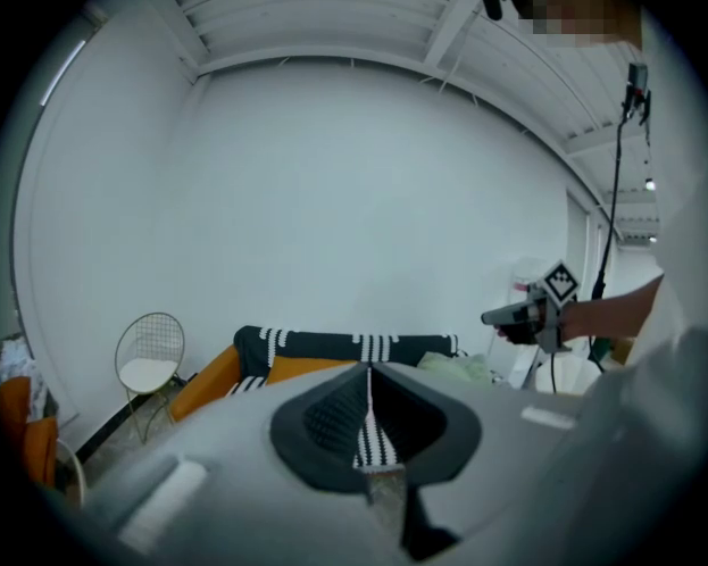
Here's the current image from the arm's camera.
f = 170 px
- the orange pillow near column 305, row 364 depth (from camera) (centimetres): 112.0
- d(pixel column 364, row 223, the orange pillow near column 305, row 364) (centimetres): 107.2
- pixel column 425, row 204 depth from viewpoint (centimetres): 115.7
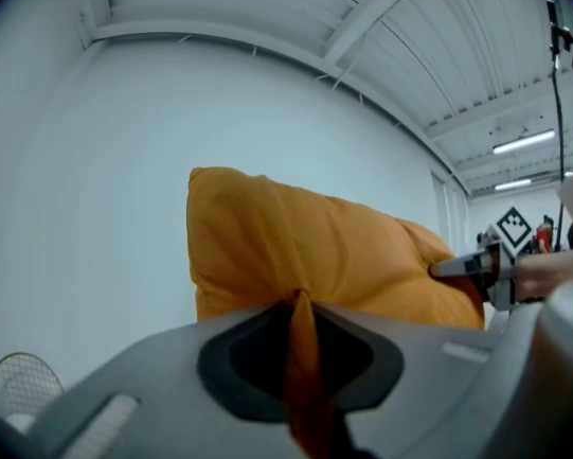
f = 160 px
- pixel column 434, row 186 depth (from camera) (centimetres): 201.5
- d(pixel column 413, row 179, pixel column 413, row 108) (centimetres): 98.0
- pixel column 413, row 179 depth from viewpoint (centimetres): 175.2
